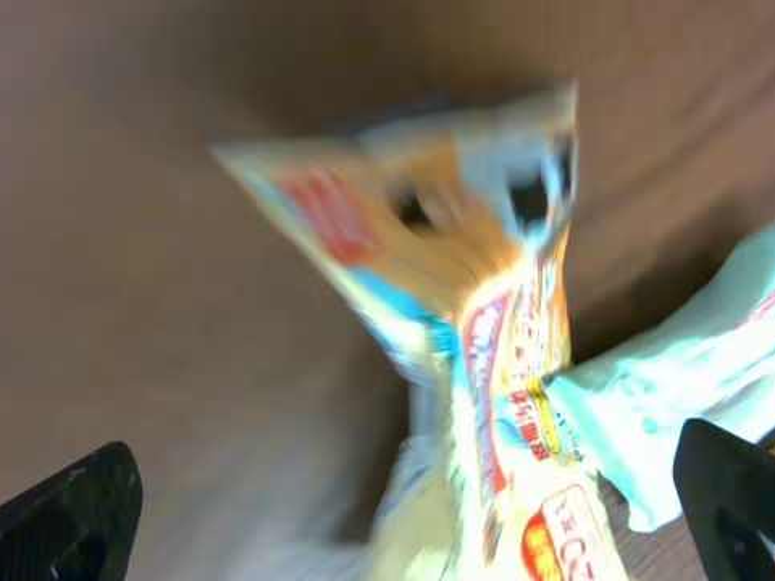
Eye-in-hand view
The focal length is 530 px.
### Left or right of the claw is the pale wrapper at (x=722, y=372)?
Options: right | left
right

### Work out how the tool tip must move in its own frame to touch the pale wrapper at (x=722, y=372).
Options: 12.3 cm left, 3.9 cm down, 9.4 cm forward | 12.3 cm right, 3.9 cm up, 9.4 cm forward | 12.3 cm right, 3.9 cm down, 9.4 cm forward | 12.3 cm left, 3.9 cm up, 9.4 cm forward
12.3 cm right, 3.9 cm down, 9.4 cm forward

